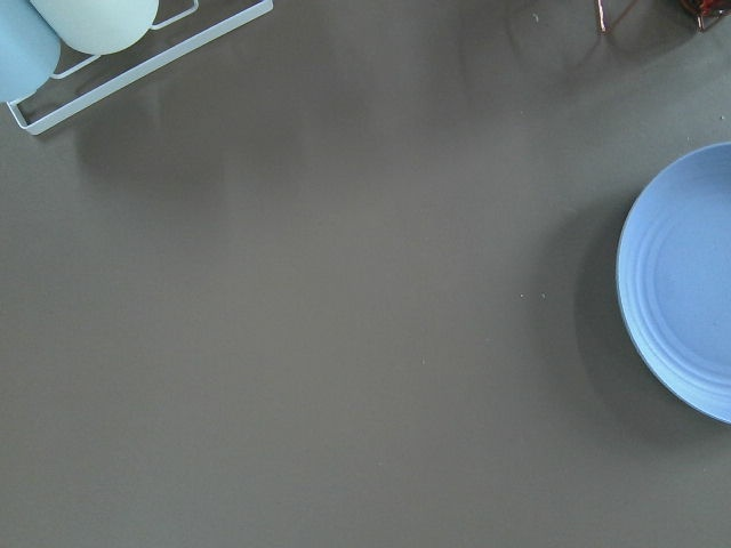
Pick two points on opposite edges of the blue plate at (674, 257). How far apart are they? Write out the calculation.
Physical size ≈ 17.9 cm
Edges: (673, 163), (673, 392)
Size in the image = 392 - 163 = 229 px
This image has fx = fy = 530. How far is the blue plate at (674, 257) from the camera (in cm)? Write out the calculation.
Distance from the camera = focal length * physical size / size in the image = 530 * 17.9 / 229 = 41.4 cm
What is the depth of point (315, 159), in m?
0.436
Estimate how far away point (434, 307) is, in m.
0.426
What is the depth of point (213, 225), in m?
0.427
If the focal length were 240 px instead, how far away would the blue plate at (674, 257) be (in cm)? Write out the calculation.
Distance from the camera = focal length * physical size / size in the image = 240 * 17.9 / 229 = 18.8 cm
